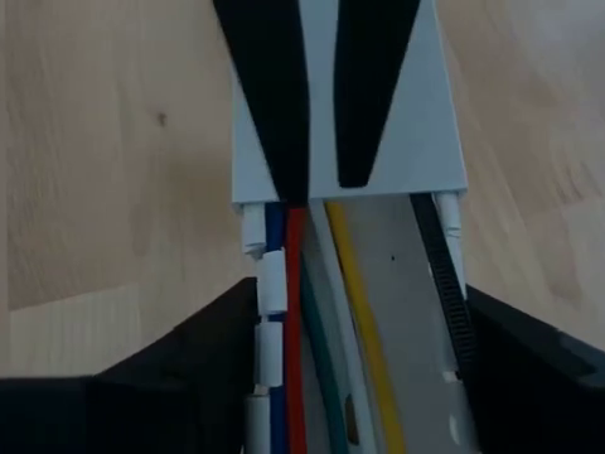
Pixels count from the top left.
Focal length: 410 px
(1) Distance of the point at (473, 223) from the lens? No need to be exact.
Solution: 0.14 meters
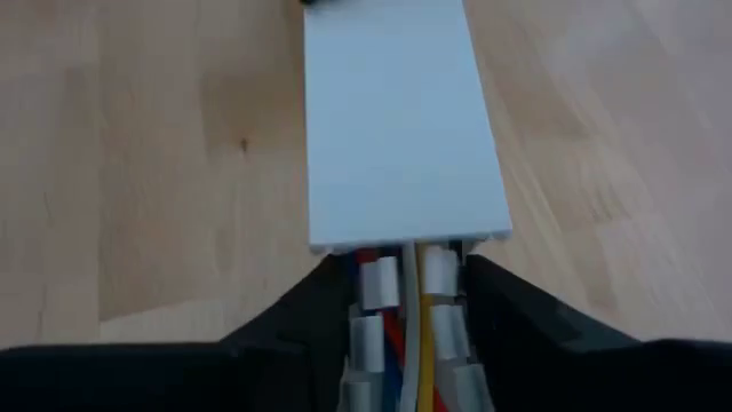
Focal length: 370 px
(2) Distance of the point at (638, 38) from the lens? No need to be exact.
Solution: 0.17 meters
